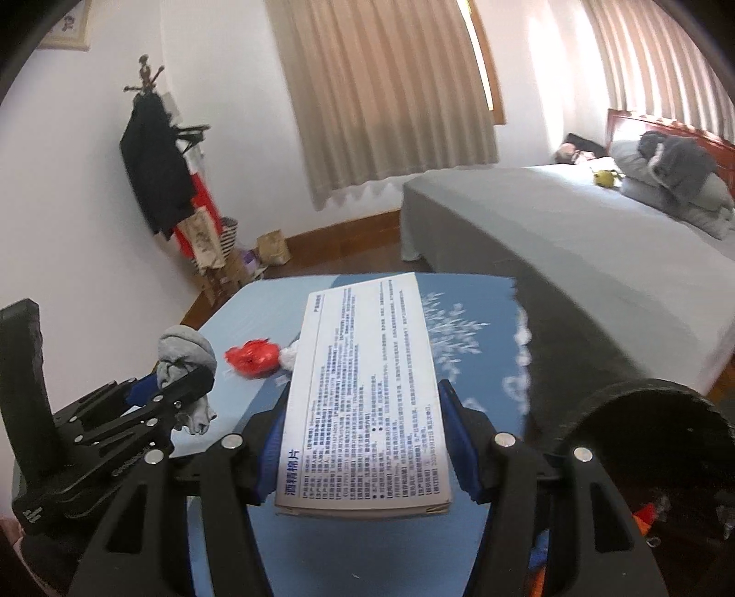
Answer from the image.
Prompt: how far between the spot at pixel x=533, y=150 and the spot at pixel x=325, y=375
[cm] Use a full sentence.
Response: Taking depth into account, the spot at pixel x=533, y=150 and the spot at pixel x=325, y=375 are 291.4 cm apart.

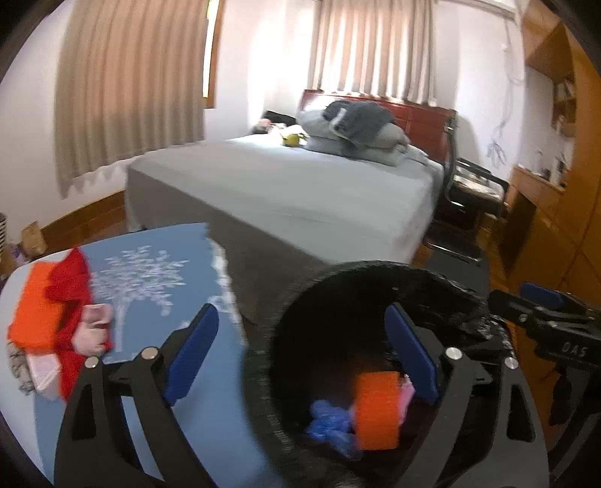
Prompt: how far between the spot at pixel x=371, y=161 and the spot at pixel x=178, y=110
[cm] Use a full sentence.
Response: Taking depth into account, the spot at pixel x=371, y=161 and the spot at pixel x=178, y=110 are 181.9 cm apart.

